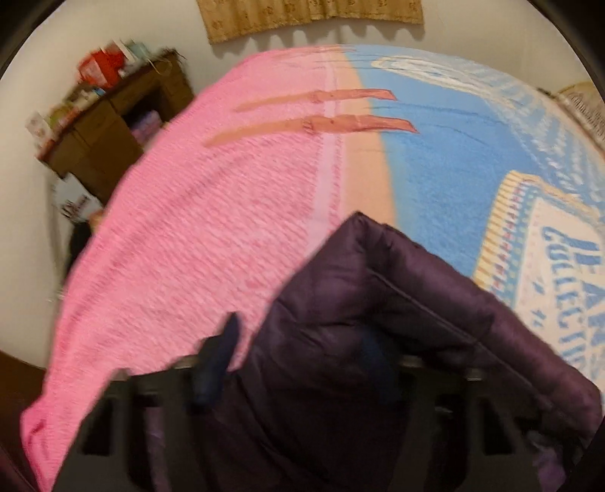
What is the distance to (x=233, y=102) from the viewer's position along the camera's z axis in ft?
1.192

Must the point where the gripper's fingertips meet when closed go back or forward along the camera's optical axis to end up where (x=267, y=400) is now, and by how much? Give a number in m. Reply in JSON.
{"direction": "back", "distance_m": 0.030}

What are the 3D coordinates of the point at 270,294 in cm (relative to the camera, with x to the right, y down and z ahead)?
(-1.7, 2.5, 16.2)

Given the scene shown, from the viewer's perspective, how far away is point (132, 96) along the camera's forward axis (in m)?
0.917

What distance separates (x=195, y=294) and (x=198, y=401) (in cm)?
11.8

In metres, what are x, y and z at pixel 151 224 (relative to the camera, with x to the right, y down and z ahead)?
(-0.159, -0.037, 0.220)

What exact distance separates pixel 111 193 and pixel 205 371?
1.551m

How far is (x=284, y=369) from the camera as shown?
0.102 meters

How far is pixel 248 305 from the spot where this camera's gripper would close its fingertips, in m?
0.044

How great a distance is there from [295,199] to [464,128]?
0.272 meters

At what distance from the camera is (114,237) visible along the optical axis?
230 millimetres

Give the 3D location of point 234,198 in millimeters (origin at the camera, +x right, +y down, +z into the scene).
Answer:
(-59, -59, 214)

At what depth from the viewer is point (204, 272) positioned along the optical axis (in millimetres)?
177

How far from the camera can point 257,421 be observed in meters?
0.097

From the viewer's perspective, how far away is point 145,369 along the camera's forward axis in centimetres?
14.2

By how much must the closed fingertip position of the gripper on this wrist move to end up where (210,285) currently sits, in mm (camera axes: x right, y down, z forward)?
(-66, -14, 41)

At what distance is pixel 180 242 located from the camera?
7.74 inches

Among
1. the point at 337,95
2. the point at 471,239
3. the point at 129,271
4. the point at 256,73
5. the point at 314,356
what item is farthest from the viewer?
the point at 256,73

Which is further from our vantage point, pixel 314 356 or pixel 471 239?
pixel 471 239

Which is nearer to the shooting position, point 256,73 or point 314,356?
point 314,356

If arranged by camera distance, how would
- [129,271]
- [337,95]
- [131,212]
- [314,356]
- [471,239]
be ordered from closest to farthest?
[314,356] < [471,239] < [129,271] < [131,212] < [337,95]

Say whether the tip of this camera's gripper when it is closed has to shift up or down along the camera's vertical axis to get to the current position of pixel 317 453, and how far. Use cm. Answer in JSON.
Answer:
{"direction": "down", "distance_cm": 6.1}

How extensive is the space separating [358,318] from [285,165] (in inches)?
7.22

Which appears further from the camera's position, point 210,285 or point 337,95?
point 337,95

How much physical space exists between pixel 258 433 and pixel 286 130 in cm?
30.6

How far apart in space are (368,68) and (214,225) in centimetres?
49.6

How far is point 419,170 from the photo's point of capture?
0.638 ft
